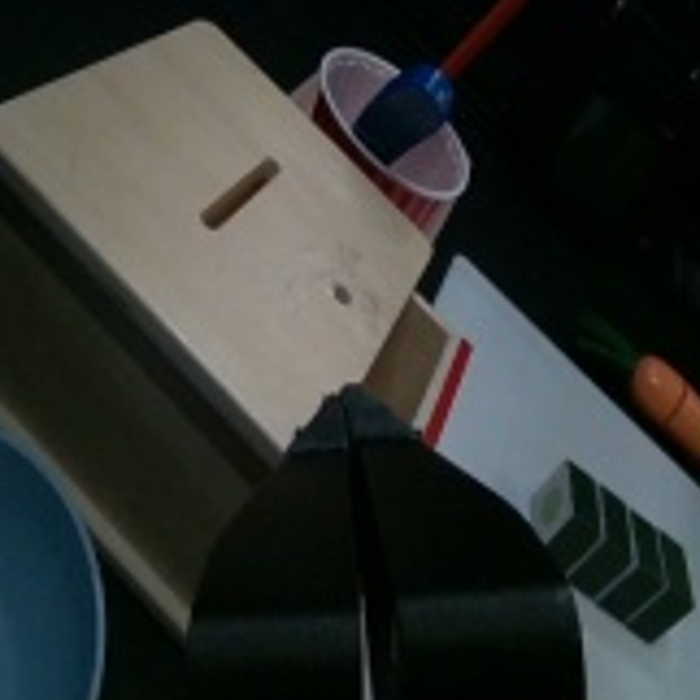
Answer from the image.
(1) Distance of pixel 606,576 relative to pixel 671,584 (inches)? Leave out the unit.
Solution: 1.4
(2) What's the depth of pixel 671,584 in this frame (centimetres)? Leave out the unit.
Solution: 39.7
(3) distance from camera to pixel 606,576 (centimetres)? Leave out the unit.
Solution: 40.1
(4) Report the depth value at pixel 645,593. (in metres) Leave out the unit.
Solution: 0.401
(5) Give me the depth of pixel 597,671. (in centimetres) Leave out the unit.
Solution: 39.1
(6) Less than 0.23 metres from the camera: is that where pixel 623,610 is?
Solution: no
